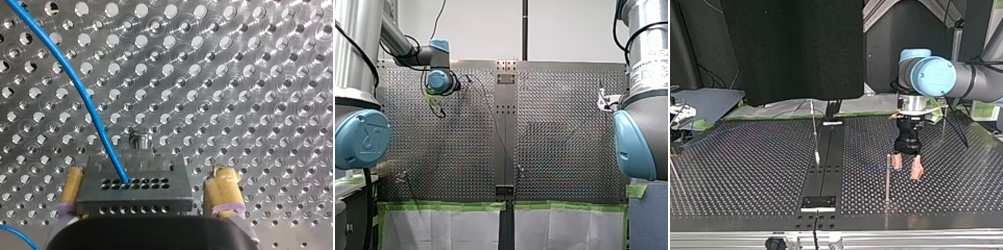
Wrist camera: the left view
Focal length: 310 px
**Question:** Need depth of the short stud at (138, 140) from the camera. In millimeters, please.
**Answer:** about 251 mm

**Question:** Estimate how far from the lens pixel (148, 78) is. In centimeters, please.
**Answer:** about 23.5 cm

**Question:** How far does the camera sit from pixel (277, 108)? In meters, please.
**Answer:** about 0.254 m

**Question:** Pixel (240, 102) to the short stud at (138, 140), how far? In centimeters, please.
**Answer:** about 8.6 cm

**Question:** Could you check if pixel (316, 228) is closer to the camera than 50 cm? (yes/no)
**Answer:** yes

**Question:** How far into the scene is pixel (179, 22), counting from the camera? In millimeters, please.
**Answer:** about 220 mm

